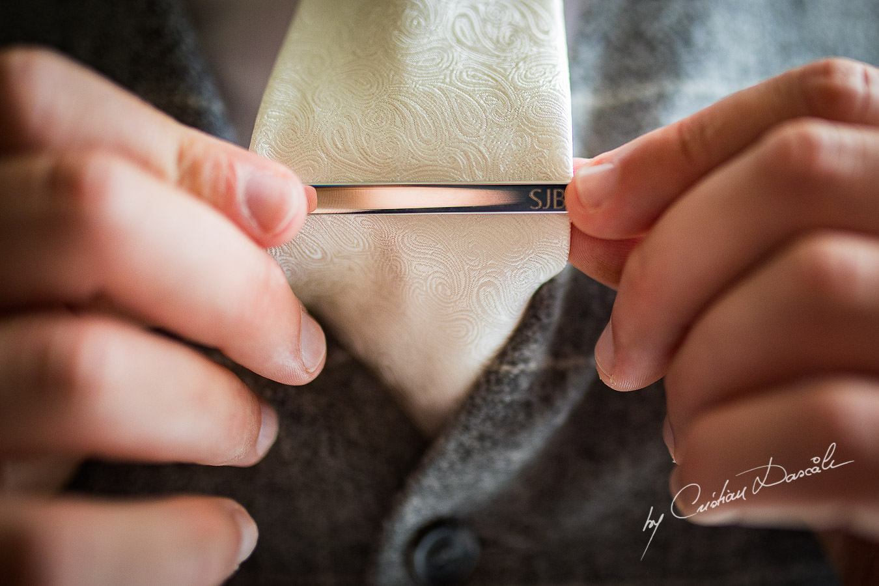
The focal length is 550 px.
the silver tie clip at (442,198) grip opening = 0.5 cm
